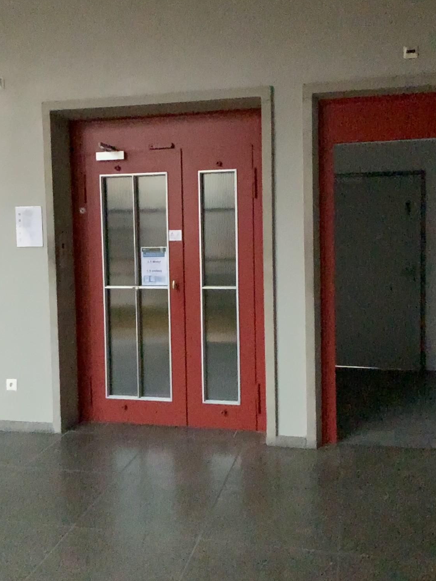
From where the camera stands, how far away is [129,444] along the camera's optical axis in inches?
175

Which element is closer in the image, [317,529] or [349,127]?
[317,529]

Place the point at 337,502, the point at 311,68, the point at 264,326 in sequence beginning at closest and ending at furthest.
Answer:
the point at 337,502, the point at 311,68, the point at 264,326

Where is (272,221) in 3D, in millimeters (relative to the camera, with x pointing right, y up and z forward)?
(384, 483, 4318)

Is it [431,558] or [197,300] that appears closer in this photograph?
[431,558]

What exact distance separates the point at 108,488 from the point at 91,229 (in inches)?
79.3

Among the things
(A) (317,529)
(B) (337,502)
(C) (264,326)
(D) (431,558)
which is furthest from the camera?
(C) (264,326)

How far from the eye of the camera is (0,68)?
14.9 ft

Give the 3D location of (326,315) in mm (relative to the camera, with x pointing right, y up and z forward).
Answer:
(748, -168, 4345)

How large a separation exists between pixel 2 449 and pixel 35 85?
8.59 ft

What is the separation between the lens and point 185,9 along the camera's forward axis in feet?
13.9

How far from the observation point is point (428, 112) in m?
4.04

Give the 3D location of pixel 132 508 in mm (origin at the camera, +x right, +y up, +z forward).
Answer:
(-463, -1174, 3414)

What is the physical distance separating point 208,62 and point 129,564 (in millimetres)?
3139

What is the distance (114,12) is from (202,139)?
109 cm

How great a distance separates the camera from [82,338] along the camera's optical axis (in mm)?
4920

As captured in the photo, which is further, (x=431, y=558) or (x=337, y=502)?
(x=337, y=502)

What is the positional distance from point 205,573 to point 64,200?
2988mm

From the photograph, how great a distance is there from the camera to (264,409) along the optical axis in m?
4.60

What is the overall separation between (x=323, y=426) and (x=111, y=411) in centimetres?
165

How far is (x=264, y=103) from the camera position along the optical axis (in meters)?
4.21

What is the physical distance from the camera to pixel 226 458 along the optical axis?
4.11 m

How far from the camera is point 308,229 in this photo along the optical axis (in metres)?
4.20
